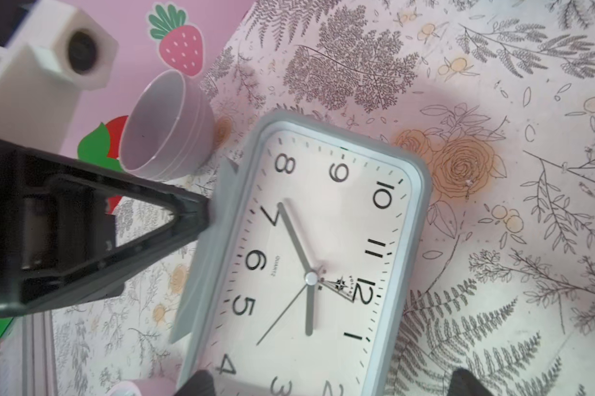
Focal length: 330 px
sideways offset of the white clock seen at (x=293, y=299) from fingertips (mm) = 19 to the left
the white clock seen at (x=293, y=299) range from camera (mm) = 155
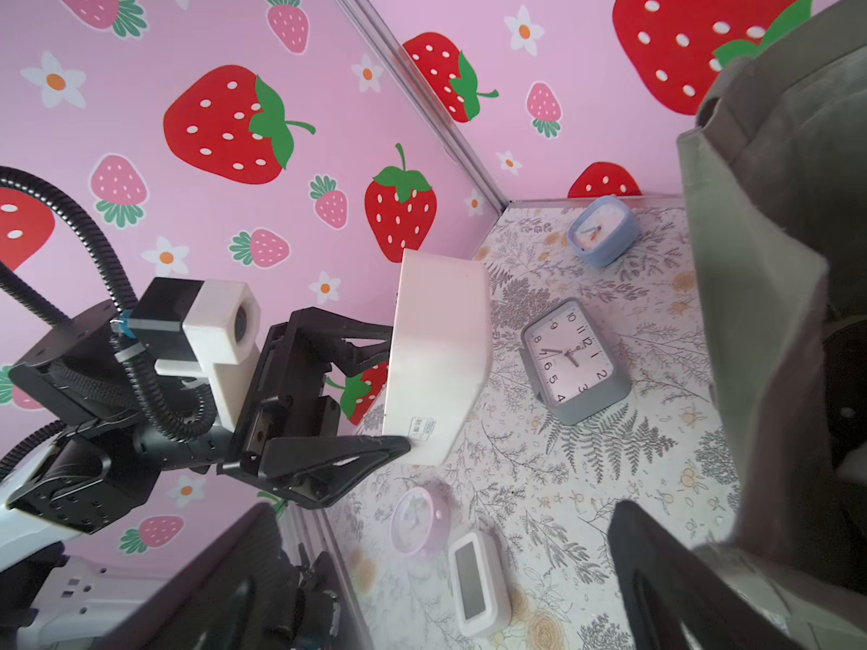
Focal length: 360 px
sideways offset of the alarm clock seen at (x=578, y=380) from fingertips (mm) = 165 to the right
the alarm clock seen at (x=578, y=380) range from camera (mm) = 455
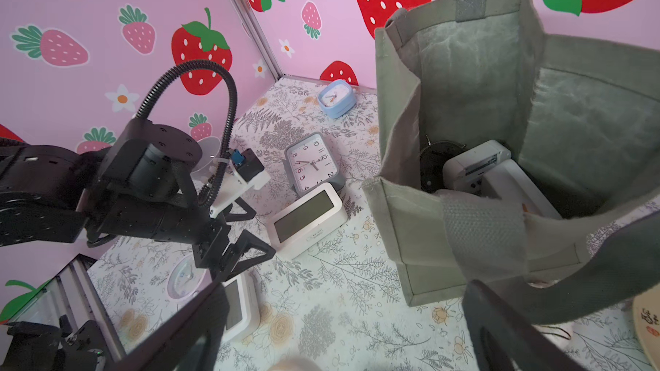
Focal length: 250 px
sideways offset of the white digital alarm clock seen at (x=314, y=215) from fingertips (mm) = 58 to the left
the white digital alarm clock seen at (x=314, y=215) range from camera (mm) = 435
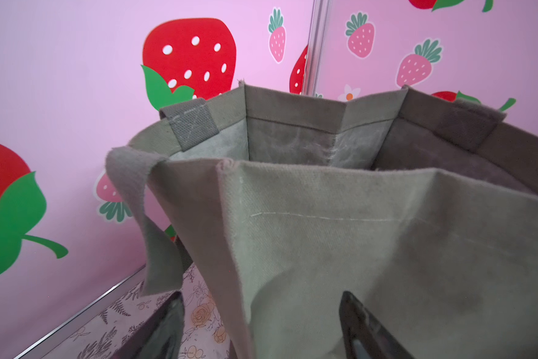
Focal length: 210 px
sideways offset of the fabric seen at (x=444, y=247) from fingertips (mm) = 84 to the right
the fabric seen at (x=444, y=247) range from camera (mm) = 97
